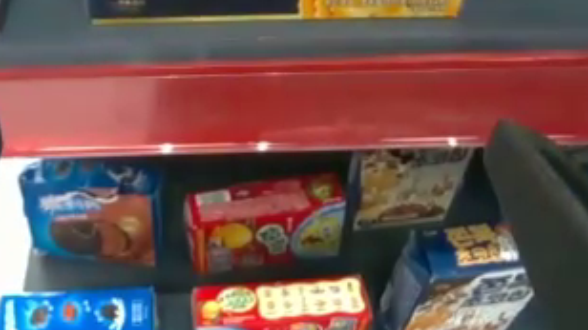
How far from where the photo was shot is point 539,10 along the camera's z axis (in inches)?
11.29

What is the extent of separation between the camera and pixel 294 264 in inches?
25.27

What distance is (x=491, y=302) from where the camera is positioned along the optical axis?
0.533m

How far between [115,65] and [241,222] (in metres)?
0.348

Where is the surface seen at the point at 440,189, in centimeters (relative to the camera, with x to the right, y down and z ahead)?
(13.9, 2.4, 63.9)

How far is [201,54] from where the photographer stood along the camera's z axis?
0.837ft

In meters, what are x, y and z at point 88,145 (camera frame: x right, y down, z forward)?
(-0.088, -0.008, 0.259)

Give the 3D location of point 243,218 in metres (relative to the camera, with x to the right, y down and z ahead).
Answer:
(-0.048, 0.049, 0.580)

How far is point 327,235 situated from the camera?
0.624 meters

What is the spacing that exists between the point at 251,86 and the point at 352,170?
35.8cm

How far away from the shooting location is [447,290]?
506 mm

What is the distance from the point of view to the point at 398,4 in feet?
0.887

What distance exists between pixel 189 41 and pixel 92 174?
0.363 m

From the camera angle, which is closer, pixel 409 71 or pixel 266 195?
pixel 409 71

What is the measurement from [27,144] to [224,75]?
0.090 meters

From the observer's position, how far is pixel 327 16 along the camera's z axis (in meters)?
0.271

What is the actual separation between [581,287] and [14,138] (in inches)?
8.83

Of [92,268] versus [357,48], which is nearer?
[357,48]

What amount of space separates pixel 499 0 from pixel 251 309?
1.077 ft

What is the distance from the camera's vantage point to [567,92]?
0.913ft

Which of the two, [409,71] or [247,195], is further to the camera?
[247,195]
